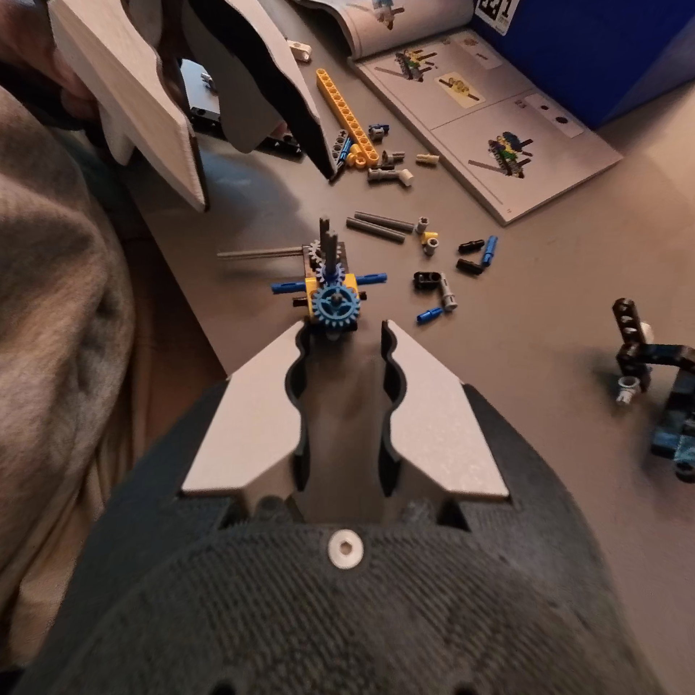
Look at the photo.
Question: How far does the camera sit from the point at (488, 117) in centimeters?
Answer: 23

Question: Looking at this photo, what's the depth of the point at (99, 206) in centimeters?
Answer: 18

Question: which is deeper the point at (686, 38) or the point at (301, 12)
Answer: point at (301, 12)

Question: From this vantage point, how far off is the point at (316, 7) in centimeters?
Answer: 25

